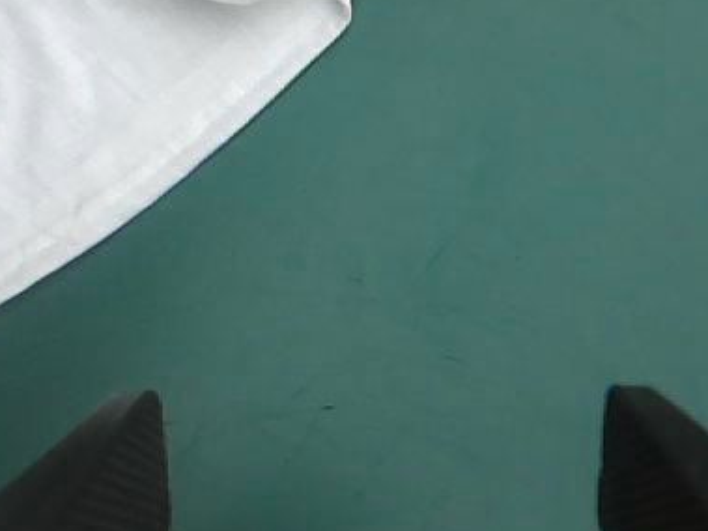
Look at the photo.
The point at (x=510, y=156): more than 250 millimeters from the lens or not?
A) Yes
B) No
A) Yes
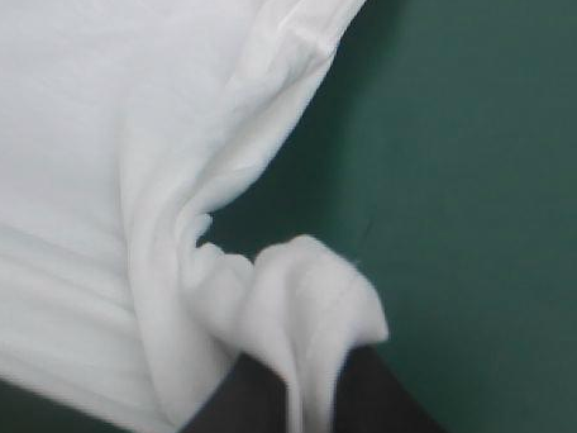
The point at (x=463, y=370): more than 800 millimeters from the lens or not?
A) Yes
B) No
B) No
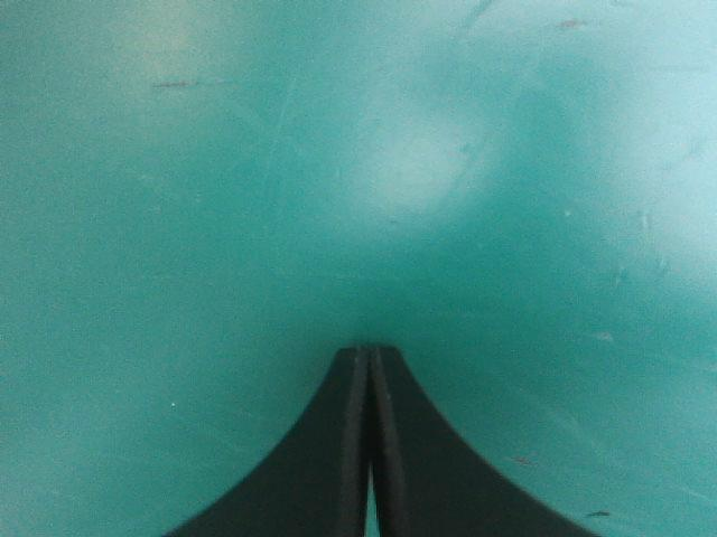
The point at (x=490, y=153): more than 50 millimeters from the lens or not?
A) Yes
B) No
A) Yes
